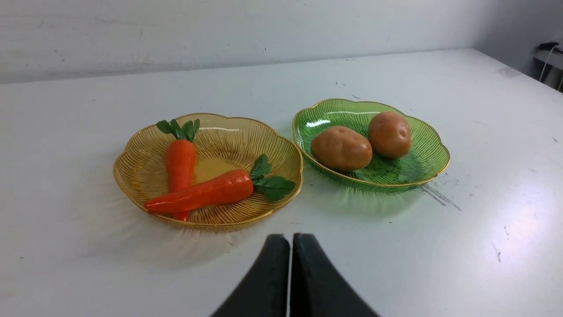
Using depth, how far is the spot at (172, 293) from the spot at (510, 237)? 455 millimeters
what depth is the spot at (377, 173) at 635 millimeters
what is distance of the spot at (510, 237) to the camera 555 millimeters
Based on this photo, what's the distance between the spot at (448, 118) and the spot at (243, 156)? 470 millimeters
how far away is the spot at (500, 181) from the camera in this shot 665 millimeters
